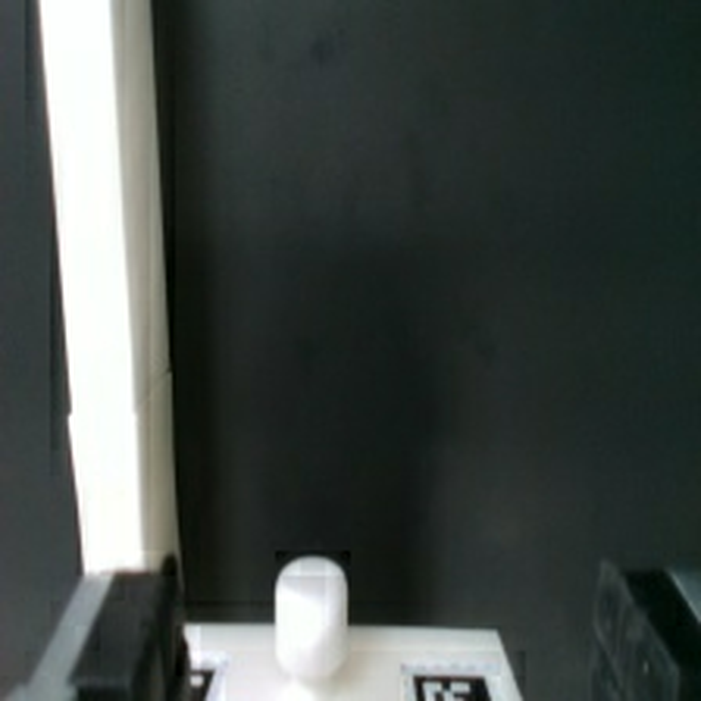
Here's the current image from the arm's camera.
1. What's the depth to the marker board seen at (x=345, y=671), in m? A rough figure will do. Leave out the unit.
0.14
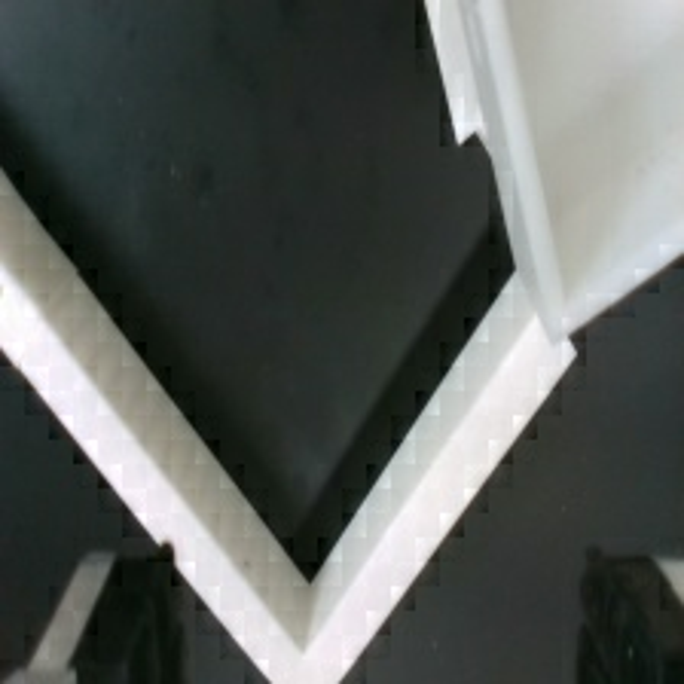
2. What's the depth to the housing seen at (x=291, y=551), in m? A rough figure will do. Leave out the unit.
0.27
